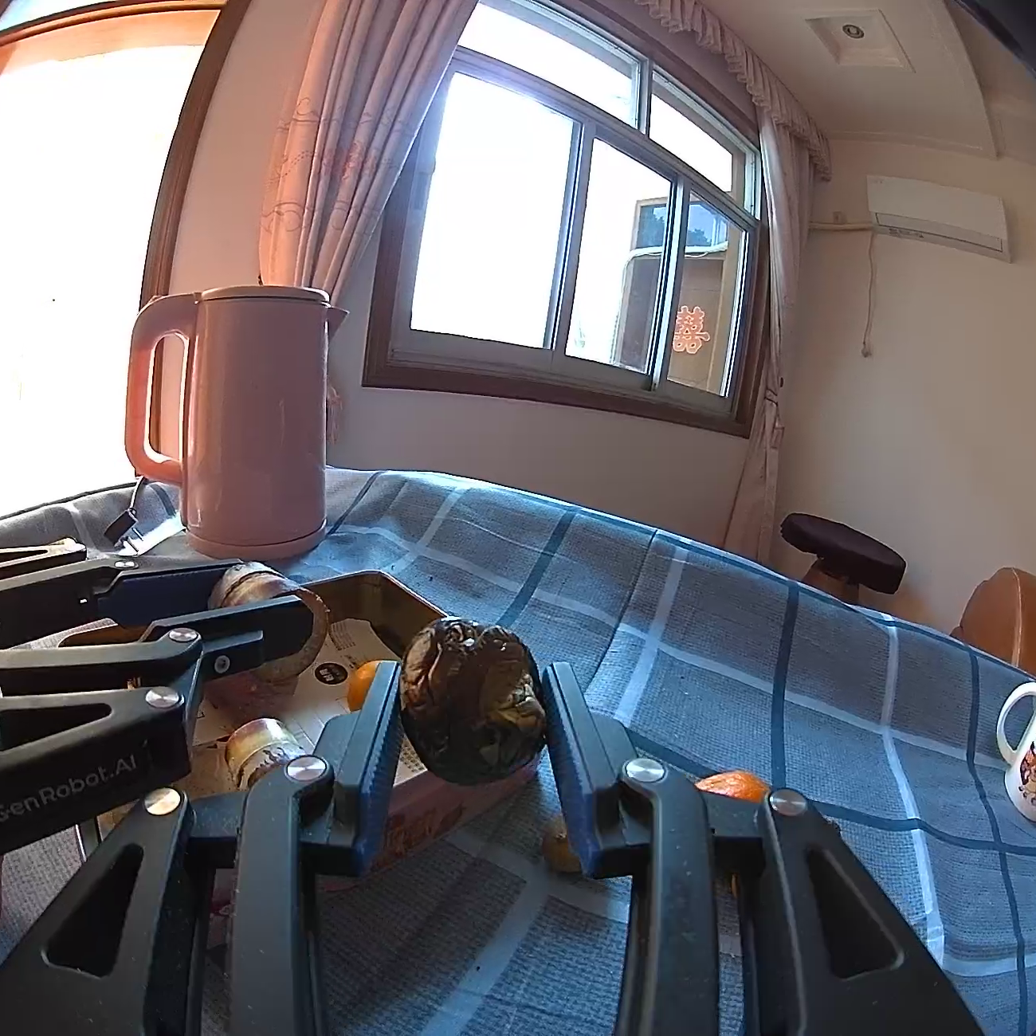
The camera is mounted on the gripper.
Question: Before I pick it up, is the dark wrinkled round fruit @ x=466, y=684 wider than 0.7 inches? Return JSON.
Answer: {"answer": true}

